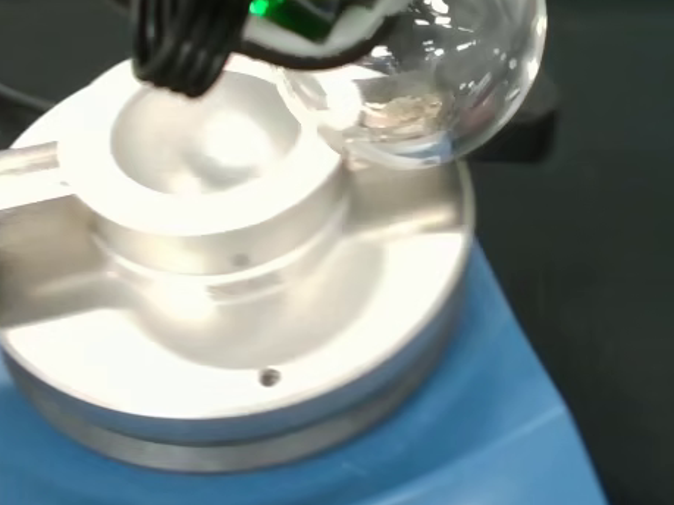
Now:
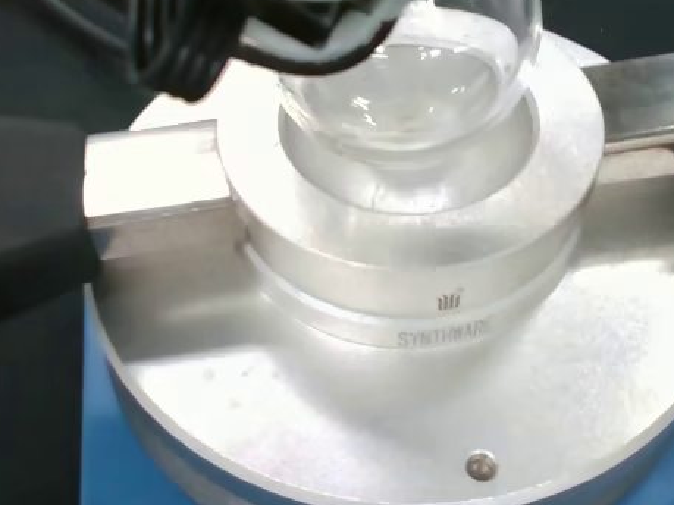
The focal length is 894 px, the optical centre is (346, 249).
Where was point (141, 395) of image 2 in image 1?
[16, 353]
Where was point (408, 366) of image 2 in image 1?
[221, 312]
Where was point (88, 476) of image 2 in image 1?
out of view
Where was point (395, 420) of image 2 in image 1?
[209, 351]
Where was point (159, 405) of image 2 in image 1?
[27, 357]
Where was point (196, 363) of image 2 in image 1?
[56, 324]
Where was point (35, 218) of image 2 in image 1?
out of view
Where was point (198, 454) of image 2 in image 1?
[57, 388]
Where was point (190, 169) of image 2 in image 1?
[43, 177]
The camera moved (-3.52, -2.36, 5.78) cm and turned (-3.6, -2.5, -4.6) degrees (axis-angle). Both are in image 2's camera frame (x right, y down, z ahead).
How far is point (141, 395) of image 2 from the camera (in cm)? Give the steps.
Same point in image 1: (16, 353)
Lens distortion: small
With the camera's turn undone = (16, 353) rotated by (3.6, 2.5, 4.6) degrees = (56, 271)
Parallax in y = 271 − 395 = -124 px
Pixels from centre = 271 − 249 = 22 px
Depth = (focal length × move down − pixels from centre × move ahead) ÷ parallax = (894 × (-2.36) − 22 × 5.78) ÷ (-124) = (-2109.84 − 127.16) ÷ (-124) = -2237 ÷ (-124) = 18.0 cm
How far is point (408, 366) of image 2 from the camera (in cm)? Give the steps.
Same point in image 1: (221, 312)
Lens distortion: small
With the camera's turn undone = (221, 312) rotated by (3.6, 2.5, 4.6) degrees = (258, 247)
Parallax in x = 258 − 408 = -150 px
Pixels from centre = 258 − 346 = -88 px
Depth = (focal length × move right − pixels from centre × move ahead) ÷ parallax = (894 × (-3.52) − (-88) × 5.78) ÷ (-150) = (-3146.88 − (-508.64)) ÷ (-150) = -2638.24 ÷ (-150) = 17.6 cm
